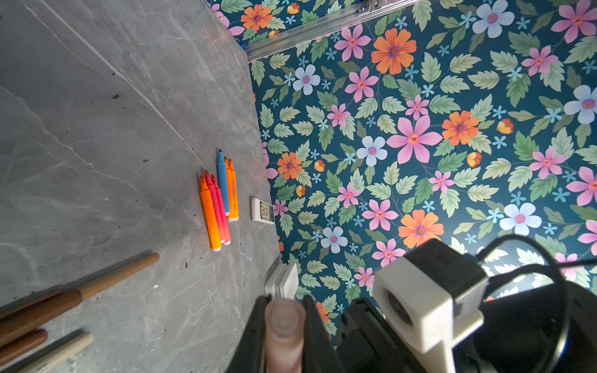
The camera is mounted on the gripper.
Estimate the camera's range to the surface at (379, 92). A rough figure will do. 63 centimeters
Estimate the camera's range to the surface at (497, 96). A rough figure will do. 56 centimeters
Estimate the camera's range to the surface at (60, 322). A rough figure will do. 16 centimeters
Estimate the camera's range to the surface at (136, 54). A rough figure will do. 27 centimeters
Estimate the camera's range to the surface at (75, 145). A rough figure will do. 19 centimeters
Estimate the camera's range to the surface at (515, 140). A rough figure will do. 56 centimeters
